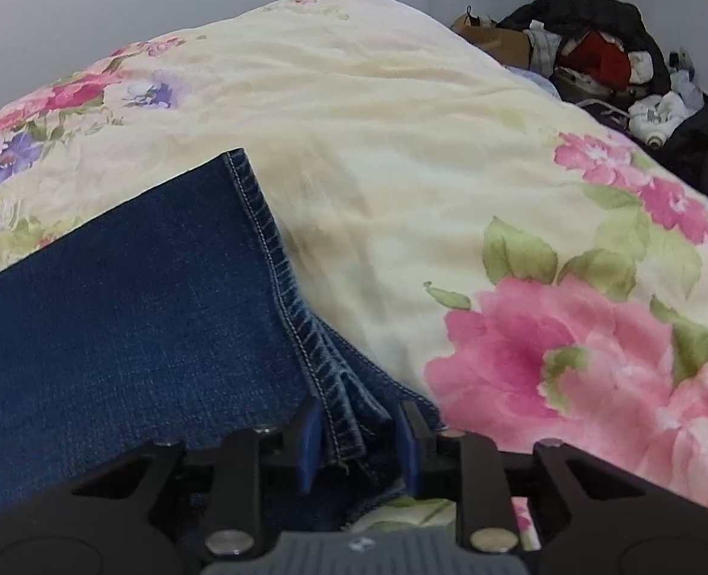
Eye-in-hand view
**distance camera the pants @ (86, 321)
(Unit: cm) Roughly is fine.**
20

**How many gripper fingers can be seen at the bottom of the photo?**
Two

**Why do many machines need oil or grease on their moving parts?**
It reduces friction, so the parts wear more slowly and stay cooler.

**nearer the camera? the bedspread @ (428, 172) or pixel (612, 41)**
bedspread @ (428, 172)

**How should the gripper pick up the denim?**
Pinch the stitched hem firmly and lift slowly so the bedding underneath isn't pulled along.

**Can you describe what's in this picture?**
A gripper is reaching toward the hem of a dark blue denim garment lying on a cream floral bed cover, with a pile of clothes and other items in the background.

